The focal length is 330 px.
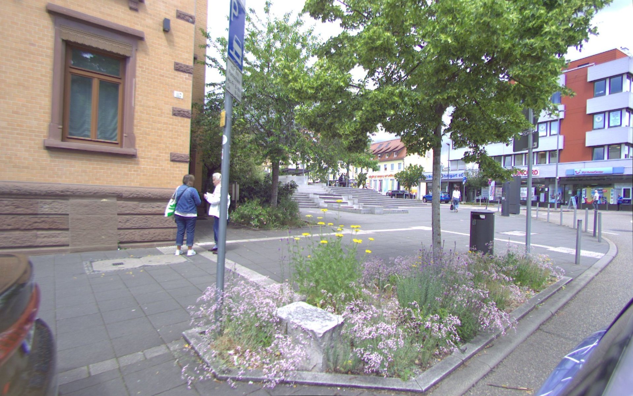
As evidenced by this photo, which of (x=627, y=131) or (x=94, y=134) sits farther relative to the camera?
(x=627, y=131)

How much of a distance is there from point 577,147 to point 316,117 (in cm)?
4614

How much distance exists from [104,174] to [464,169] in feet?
161

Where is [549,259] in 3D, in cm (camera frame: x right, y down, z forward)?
(513, 137, 709)

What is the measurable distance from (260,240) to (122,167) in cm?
360

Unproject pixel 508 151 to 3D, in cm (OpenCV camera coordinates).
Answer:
(2716, -560, 4530)

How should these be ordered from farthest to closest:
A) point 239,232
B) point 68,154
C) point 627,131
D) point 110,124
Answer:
1. point 627,131
2. point 239,232
3. point 110,124
4. point 68,154

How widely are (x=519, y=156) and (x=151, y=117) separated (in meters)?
49.6

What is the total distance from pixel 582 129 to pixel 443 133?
147 ft

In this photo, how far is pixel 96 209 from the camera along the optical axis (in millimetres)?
7227

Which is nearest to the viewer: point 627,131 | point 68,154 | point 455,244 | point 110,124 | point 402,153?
point 68,154

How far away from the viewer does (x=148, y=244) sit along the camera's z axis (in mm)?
7527

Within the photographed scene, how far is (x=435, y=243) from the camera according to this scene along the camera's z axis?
8.69m

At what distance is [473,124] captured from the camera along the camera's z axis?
373cm

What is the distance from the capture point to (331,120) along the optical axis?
447 cm

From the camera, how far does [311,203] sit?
21754 millimetres

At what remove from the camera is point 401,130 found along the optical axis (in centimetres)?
524

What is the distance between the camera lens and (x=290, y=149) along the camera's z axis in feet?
32.4

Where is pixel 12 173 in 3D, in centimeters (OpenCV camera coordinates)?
(-572, -38, 623)

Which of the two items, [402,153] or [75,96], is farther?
[402,153]

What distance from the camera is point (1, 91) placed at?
6.11 meters

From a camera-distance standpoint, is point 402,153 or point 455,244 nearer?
point 455,244

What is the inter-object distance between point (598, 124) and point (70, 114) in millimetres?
48334
